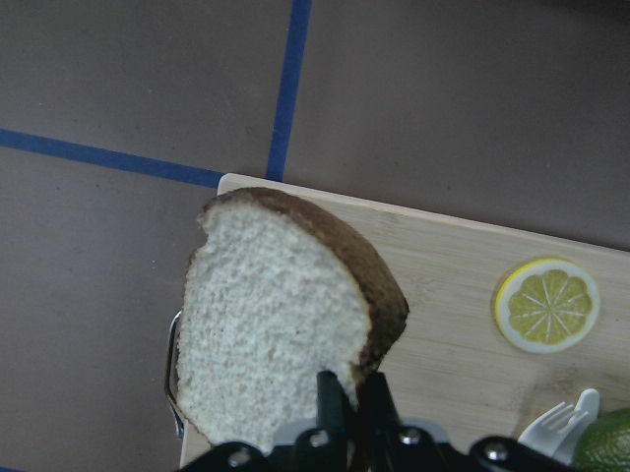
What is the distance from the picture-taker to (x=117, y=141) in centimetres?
26.1

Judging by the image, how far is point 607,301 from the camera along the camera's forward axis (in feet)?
0.871

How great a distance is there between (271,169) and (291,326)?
0.414 feet

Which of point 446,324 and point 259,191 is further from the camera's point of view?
point 446,324

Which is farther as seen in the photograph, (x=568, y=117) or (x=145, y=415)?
(x=145, y=415)

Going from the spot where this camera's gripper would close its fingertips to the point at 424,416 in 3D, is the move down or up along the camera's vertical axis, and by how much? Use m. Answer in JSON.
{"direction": "down", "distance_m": 0.053}

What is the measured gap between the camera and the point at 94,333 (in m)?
0.292

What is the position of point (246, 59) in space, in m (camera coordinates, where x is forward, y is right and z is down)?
(0.248, -0.040, -0.095)

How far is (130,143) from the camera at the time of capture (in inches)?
10.27

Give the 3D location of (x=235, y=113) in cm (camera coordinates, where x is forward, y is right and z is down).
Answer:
(25.5, -4.8, -6.7)

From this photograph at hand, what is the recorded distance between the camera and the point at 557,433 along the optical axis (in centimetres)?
27.9

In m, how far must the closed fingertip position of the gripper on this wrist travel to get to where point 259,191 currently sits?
0.082

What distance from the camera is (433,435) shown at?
0.391ft

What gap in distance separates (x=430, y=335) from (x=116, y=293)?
194 mm

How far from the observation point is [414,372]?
10.69 inches

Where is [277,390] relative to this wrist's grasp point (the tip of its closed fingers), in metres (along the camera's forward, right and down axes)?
(0.006, -0.027, -0.003)

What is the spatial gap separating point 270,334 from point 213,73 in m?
0.156

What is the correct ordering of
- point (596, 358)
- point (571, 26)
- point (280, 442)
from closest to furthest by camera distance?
point (280, 442)
point (571, 26)
point (596, 358)

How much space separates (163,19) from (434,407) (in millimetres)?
272

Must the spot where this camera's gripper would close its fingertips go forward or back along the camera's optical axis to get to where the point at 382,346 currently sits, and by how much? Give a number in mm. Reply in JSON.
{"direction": "back", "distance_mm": 18}

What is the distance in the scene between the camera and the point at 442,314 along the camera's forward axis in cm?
26.4

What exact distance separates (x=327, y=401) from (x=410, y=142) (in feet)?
0.541

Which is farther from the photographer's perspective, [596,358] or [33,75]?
[596,358]

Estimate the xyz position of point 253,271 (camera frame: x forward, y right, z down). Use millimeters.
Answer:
(168, -25, 14)

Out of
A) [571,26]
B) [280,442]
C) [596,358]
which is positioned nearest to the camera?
[280,442]

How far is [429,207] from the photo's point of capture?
0.265 meters

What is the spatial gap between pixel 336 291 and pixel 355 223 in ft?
0.373
